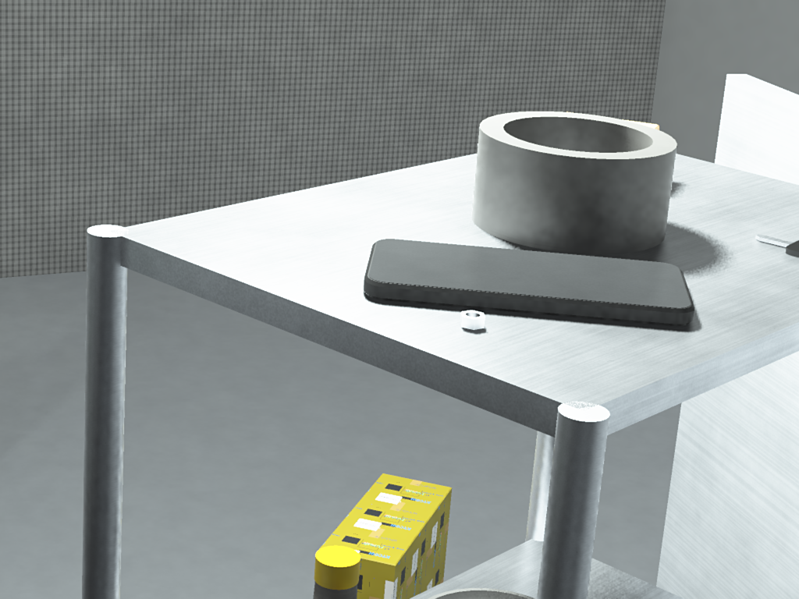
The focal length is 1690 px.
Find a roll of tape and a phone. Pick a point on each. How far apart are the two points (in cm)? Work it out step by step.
Roll of tape: pixel (573, 182), depth ~ 81.2 cm
Phone: pixel (528, 281), depth ~ 74.8 cm
Gap in the image plane ~ 5.5 cm
Depth gap = 81.2 - 74.8 = 6.4 cm
Straight-line distance = sqrt(gap in the image plane**2 + depth gap**2) = sqrt(5.5**2 + 6.4**2) = 8.4 cm
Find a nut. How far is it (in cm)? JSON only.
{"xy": [472, 320], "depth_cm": 70.5}
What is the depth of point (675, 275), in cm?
77.3
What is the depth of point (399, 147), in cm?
505.1
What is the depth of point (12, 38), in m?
4.412
